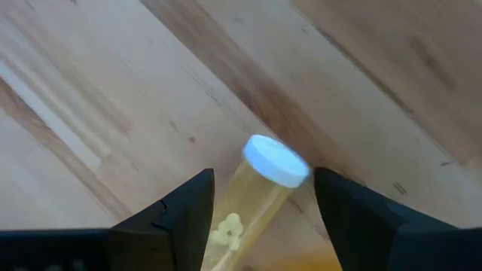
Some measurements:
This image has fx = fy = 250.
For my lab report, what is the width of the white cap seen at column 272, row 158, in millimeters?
My estimate is 16 millimeters.

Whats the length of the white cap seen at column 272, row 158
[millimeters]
Roughly 29 millimeters at its longest.

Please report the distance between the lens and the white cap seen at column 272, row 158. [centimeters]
Estimated at 10.0 centimeters.

